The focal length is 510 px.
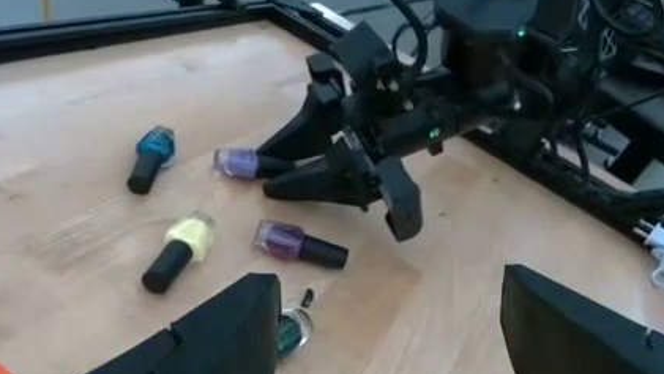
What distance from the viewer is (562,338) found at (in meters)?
0.080

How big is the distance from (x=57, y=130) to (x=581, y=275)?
17.83 inches

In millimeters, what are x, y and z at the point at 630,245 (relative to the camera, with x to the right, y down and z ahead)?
(333, 65, 560)

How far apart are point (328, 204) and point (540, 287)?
31.9 centimetres

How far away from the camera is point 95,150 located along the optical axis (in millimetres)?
356

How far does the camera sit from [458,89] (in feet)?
1.190

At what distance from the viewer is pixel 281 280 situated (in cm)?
32.3

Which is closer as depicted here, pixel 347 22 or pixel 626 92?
pixel 347 22

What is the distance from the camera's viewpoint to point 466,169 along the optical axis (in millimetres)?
553

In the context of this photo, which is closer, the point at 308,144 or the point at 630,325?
the point at 630,325

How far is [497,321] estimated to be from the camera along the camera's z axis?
372 mm

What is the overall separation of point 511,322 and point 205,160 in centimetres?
32.6

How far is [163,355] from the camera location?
0.215 feet

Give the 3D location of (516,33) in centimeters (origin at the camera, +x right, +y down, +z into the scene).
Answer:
(11.4, -9.4, 31.3)

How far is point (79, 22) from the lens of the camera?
0.455 metres

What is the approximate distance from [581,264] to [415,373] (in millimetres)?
266

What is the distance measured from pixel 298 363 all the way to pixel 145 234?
0.399 ft

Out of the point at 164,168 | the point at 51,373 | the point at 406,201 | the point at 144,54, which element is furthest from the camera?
the point at 144,54

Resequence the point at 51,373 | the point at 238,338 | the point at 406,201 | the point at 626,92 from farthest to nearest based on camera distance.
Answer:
the point at 626,92 → the point at 406,201 → the point at 51,373 → the point at 238,338

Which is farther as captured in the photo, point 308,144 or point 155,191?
point 308,144

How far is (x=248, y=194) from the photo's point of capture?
0.381 meters

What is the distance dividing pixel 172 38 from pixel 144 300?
347mm

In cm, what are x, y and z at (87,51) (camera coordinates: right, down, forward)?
(-21.6, -12.0, 45.5)
